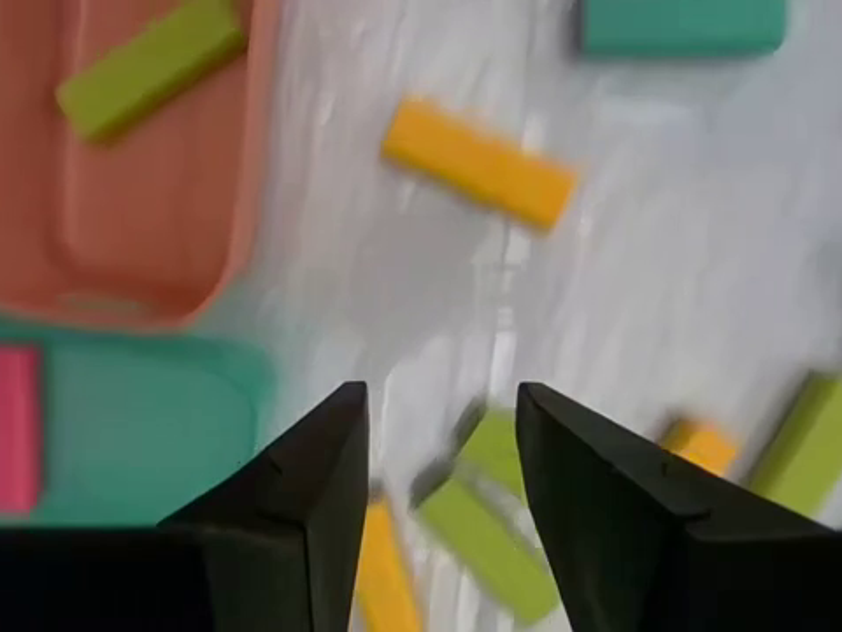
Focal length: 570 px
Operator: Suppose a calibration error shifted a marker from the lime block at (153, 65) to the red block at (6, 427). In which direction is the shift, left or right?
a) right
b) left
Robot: b) left
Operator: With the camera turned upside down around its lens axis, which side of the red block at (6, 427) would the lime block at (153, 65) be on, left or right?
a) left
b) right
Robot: a) left
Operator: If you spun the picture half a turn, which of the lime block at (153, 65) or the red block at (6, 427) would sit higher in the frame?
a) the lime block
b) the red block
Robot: b) the red block
